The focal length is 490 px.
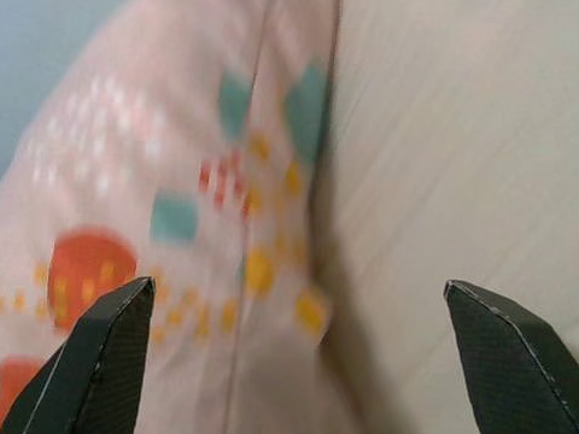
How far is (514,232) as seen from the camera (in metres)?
0.145

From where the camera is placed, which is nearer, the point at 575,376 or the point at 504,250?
the point at 575,376

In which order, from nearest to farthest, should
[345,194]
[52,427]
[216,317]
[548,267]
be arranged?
[52,427] < [548,267] < [216,317] < [345,194]

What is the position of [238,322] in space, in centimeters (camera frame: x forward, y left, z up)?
(17.4, 1.9, -3.8)

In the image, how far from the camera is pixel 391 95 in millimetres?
222

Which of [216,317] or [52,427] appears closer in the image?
[52,427]

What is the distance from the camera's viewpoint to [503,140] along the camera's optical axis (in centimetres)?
15.6

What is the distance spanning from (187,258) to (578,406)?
0.441ft

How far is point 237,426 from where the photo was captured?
6.13 inches

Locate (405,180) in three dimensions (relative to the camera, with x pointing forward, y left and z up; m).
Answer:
(0.199, -0.046, 0.015)

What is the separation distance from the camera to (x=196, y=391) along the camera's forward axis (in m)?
0.153

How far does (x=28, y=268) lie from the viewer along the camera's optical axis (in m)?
0.191

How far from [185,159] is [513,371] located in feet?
0.497

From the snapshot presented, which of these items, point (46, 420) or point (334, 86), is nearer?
point (46, 420)

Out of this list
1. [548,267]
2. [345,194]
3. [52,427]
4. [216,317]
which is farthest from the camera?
[345,194]

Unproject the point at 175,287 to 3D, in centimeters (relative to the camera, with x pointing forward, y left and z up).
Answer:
(17.3, 4.1, -2.5)

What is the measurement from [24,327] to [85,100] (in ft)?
0.355

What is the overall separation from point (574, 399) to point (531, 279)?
0.066 m

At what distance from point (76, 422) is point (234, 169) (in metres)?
0.155

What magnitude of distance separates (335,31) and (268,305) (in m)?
0.179

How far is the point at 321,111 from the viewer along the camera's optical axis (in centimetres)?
27.4

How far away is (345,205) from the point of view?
23.4 centimetres

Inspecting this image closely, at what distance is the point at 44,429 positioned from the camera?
0.065 metres
